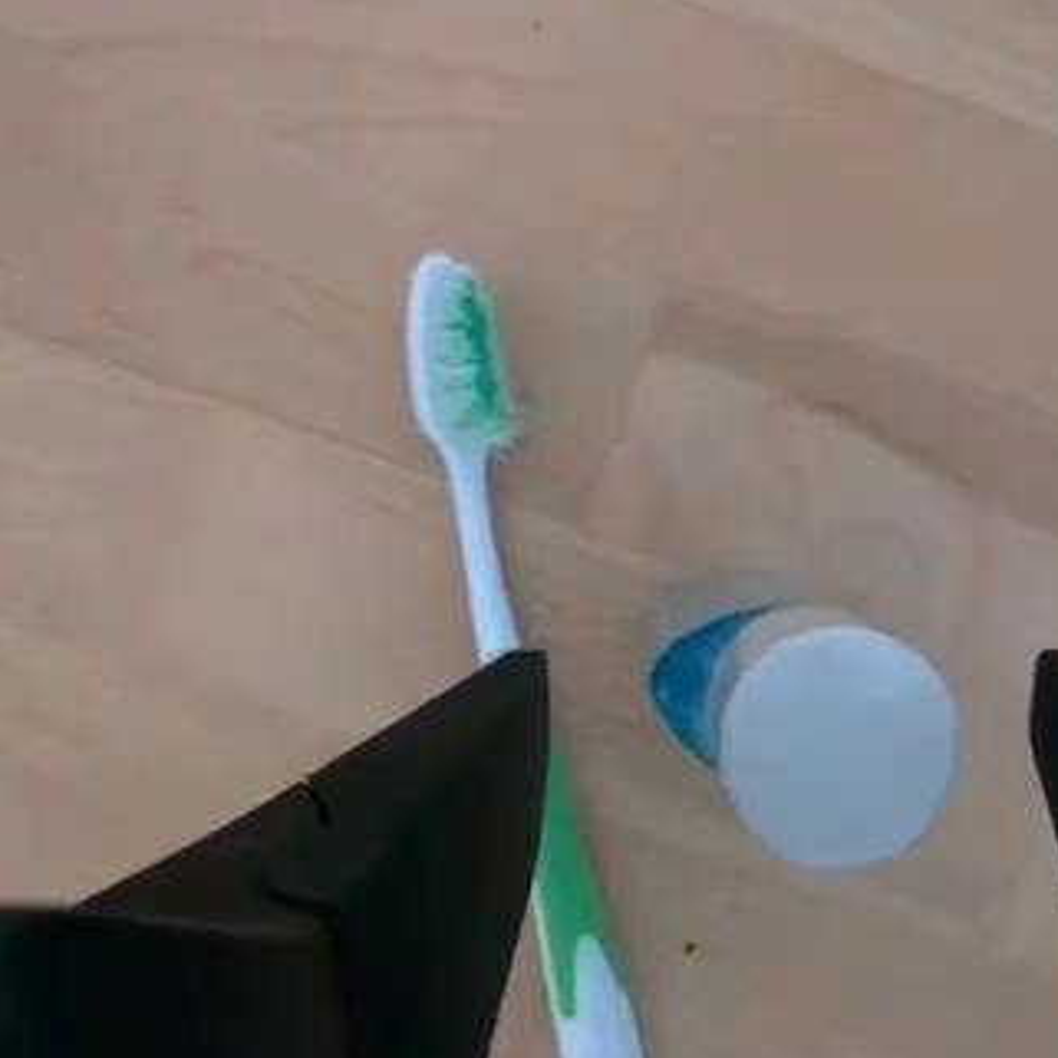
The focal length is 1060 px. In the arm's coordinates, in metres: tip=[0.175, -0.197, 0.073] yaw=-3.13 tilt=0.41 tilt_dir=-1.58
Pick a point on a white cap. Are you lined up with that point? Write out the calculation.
White cap: pixel (815, 739)
Where the gripper would land: (788, 689)
Gap right in the picture ≈ 0.002 m
Gap up in the picture ≈ -0.005 m
Picture right, in the arm's axes = (cos(yaw), sin(yaw)) = (cos(-3.13), sin(-3.13)) = (-1.000, -0.012)
Picture up, in the arm's axes = (-sin(yaw), cos(yaw)) = (0.012, -1.000)
Move = gap right × picture right + gap up × picture up = 0.002 × (-1.000, -0.012) + (-0.005) × (0.012, -1.000) = (-0.002, 0.005) m
Goal = tip + move = (0.175, -0.197) + (-0.002, 0.005) = (0.173, -0.192) m
Length of the move = √((-0.002)² + 0.005²) = 0.005 m
Lined up (within 0.02 m)? 0.005 < 0.02, so yes
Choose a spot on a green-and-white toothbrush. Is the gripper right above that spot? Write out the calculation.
Green-and-white toothbrush: pixel (492, 617)
Where the gripper would land: (788, 689)
Gap right in the picture ≈ -0.044 m
Gap up in the picture ≈ 0.004 m
Picture right, in the arm's axes = (cos(yaw), sin(yaw)) = (cos(-3.13), sin(-3.13)) = (-1.000, -0.012)
Picture up, in the arm's axes = (-sin(yaw), cos(yaw)) = (0.012, -1.000)
Move = gap right × picture right + gap up × picture up = -0.044 × (-1.000, -0.012) + 0.004 × (0.012, -1.000) = (0.044, -0.003) m
Goal = tip + move = (0.175, -0.197) + (0.044, -0.003) = (0.219, -0.200) m
Length of the move = √(0.044² + (-0.003)²) = 0.044 m
Lined up (within 0.02 m)? 0.044 ≥ 0.02, so no
